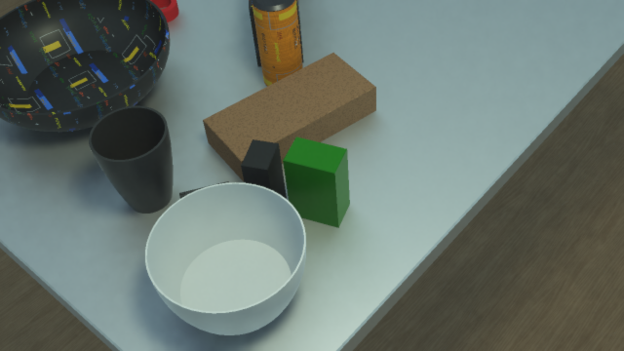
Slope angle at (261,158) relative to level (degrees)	0°
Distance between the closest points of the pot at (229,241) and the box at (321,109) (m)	0.069 metres
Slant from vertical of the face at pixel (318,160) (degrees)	90°
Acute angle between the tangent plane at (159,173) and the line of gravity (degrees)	8°
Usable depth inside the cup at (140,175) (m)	0.096 metres
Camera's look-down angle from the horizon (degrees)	48°
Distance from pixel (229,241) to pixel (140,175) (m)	0.118 metres
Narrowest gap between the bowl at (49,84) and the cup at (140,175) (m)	0.063 metres
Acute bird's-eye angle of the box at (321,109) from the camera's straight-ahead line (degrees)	59°
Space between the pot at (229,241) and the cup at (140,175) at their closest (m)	0.054 metres
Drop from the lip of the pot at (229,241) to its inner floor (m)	0.071 metres
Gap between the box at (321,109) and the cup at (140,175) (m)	0.061 metres
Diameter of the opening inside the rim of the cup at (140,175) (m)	0.078 metres
